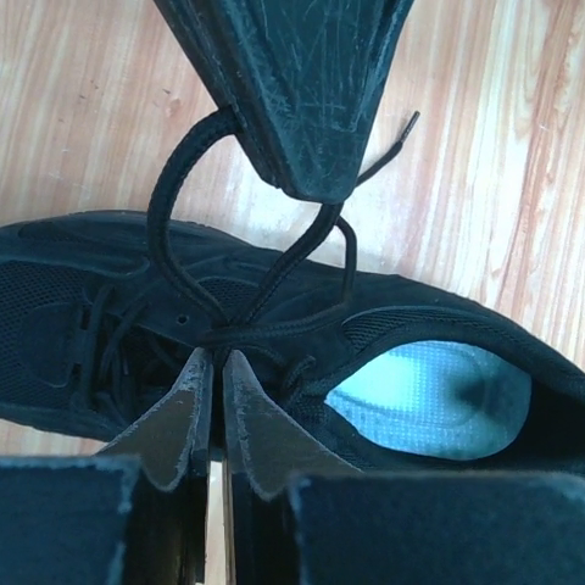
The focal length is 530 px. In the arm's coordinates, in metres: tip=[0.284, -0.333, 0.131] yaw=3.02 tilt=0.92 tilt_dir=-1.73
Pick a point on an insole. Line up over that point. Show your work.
Insole: at (435, 401)
Where the gripper would land: (205, 338)
Error right in the image ≈ 0.100 m
Error up in the image ≈ -0.024 m
Image right, in the arm's axes = (cos(yaw), sin(yaw)) = (cos(3.02), sin(3.02)) = (-0.993, 0.121)
Image up, in the arm's axes = (-sin(yaw), cos(yaw)) = (-0.121, -0.993)
Move = error right × image right + error up × image up = 0.100 × (-0.993, 0.121) + (-0.024) × (-0.121, -0.993) = (-0.096, 0.036) m
Target = tip + move = (0.284, -0.333) + (-0.096, 0.036) = (0.188, -0.297) m
Length of the move = √((-0.096)² + 0.036²) = 0.103 m
Lined up to begin with (within 0.02 m)? 0.103 ≥ 0.02, so no
